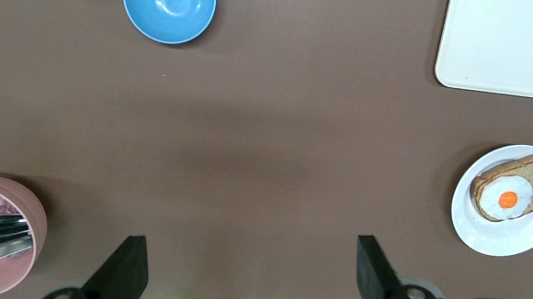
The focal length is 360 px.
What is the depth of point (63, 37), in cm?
57.0
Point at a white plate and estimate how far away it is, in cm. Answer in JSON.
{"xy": [506, 238], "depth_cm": 66.9}
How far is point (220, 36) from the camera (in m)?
0.584
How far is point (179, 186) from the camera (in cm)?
63.6
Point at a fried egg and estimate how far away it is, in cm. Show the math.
Location: (504, 200)
Edge pixels: (480, 198), (531, 198)
Span in the image = 531 - 480 = 51 px
Physical span ≈ 9.4 cm
Depth = focal length · physical span / span in the image = 360 · 9.4 / 51 = 66.4 cm
